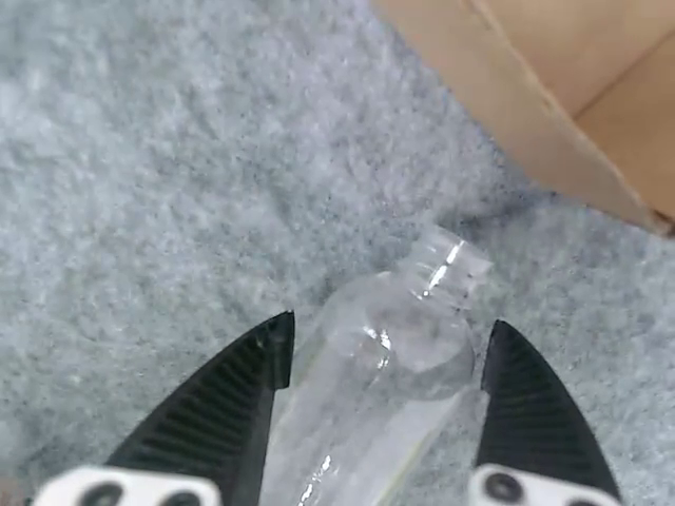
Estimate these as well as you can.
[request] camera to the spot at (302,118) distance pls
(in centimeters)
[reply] 12.0
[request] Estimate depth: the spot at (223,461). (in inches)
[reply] 3.4
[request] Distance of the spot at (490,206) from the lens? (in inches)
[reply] 5.3
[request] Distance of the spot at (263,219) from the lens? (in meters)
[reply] 0.128
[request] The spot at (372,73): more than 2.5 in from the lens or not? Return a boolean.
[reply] true
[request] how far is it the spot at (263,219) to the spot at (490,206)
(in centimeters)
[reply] 6.4
